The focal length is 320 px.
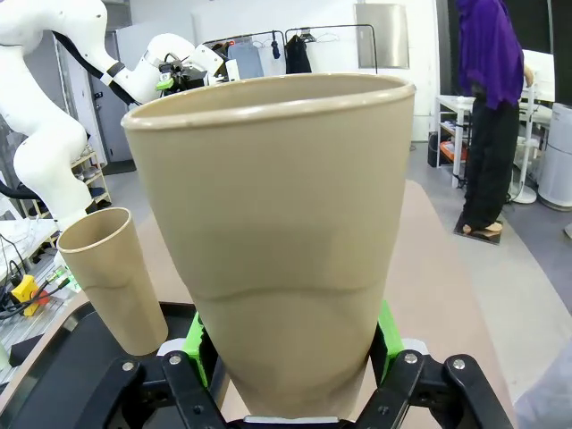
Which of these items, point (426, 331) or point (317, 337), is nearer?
point (317, 337)

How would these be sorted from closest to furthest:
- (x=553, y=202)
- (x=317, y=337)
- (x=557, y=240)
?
(x=317, y=337) → (x=557, y=240) → (x=553, y=202)

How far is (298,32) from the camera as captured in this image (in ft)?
10.462

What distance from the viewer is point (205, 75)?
1.826 feet

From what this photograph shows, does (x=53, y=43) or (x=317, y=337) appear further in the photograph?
(x=53, y=43)

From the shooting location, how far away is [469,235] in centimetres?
193.3

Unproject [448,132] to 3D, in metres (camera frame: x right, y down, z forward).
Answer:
(1.495, -0.861, 2.757)

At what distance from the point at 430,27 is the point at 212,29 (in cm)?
254.4

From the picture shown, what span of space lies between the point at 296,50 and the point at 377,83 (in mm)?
3568

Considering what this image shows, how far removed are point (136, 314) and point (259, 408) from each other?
23.3cm

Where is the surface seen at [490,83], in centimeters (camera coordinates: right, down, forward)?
(107.8, -75.6, 140.9)

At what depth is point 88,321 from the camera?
0.383m

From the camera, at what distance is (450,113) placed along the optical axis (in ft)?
9.200

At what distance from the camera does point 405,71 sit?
130.90 inches

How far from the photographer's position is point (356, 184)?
0.066 meters

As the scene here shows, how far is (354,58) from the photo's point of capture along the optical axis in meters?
3.307

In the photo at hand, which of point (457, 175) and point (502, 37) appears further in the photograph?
point (457, 175)

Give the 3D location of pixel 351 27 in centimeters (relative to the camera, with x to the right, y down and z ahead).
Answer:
(68.1, -219.2, 313.2)

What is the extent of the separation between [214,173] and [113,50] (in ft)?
15.112

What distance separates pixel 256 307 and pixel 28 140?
65.8 centimetres

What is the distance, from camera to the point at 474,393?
2.96 inches

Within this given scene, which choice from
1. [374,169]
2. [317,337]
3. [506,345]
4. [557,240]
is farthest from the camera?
[557,240]

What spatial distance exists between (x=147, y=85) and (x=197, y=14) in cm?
342.1
